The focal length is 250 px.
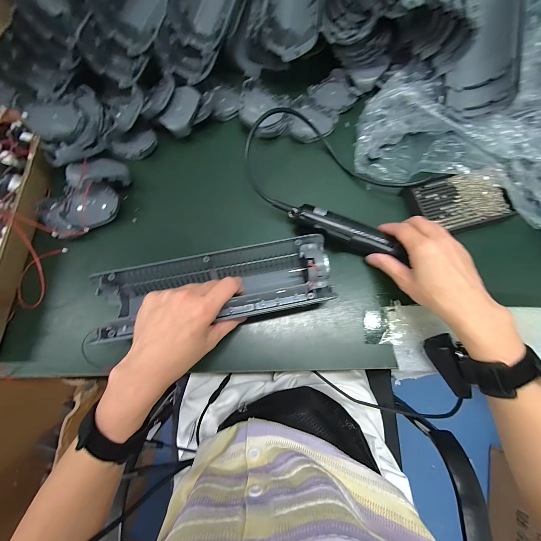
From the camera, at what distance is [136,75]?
0.407m

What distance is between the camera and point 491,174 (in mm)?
384

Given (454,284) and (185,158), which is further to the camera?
(185,158)

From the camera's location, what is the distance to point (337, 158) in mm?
414

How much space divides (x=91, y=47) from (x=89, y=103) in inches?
2.97

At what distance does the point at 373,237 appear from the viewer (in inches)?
13.40

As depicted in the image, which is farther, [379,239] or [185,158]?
[185,158]

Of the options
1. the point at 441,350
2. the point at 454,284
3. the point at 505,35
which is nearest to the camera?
the point at 454,284

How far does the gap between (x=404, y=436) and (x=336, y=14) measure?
0.762 m

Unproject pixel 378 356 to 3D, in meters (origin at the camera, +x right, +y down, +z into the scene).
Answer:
(0.142, 0.113, 0.335)

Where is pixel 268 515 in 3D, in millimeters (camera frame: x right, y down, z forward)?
(-2, 216, 225)

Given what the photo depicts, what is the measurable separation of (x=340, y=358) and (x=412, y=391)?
0.332 metres

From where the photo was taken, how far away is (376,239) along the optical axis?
1.113 ft

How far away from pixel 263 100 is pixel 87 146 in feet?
0.945

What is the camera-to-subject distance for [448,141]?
15.39 inches

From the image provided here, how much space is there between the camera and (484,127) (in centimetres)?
39.8

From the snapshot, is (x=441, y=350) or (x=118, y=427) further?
(x=441, y=350)

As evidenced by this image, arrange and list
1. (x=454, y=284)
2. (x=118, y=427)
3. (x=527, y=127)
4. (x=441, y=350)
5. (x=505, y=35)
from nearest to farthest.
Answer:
(x=118, y=427), (x=454, y=284), (x=441, y=350), (x=505, y=35), (x=527, y=127)

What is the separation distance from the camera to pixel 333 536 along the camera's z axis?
0.619 ft

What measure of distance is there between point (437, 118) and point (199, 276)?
1.423 ft

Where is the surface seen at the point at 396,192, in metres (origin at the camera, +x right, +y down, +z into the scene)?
(0.200, -0.124, 0.406)

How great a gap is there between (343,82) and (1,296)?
0.618 metres

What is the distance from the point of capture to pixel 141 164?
415mm
